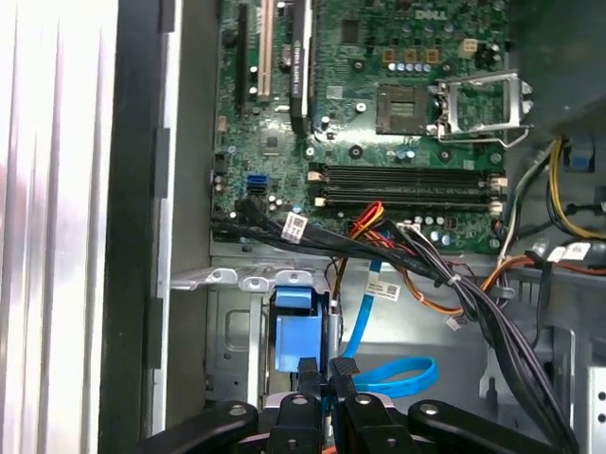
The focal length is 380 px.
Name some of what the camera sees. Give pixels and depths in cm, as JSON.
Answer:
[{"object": "motherboard", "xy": [380, 104], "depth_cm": 31.8}]

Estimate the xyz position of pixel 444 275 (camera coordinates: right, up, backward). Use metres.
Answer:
(0.097, -0.030, -0.252)

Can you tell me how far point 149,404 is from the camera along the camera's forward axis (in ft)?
0.541

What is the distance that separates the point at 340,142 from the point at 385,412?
248mm

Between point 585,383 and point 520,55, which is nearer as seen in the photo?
point 585,383

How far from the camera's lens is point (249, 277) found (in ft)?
0.579

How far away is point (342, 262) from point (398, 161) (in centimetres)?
10.9

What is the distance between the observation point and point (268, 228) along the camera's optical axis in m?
0.258

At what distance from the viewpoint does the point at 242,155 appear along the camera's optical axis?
1.049 feet

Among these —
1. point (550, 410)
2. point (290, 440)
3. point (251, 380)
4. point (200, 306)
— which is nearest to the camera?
point (290, 440)

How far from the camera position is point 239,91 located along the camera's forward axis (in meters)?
0.314

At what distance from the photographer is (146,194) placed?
0.163m

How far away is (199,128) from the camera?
0.900 ft

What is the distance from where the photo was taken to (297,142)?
0.319 m

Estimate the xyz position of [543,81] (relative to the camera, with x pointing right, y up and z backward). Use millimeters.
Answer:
(180, 111, -276)

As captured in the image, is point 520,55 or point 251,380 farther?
point 520,55

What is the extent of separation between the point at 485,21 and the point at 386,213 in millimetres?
187

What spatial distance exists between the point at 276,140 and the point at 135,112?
16.5 cm
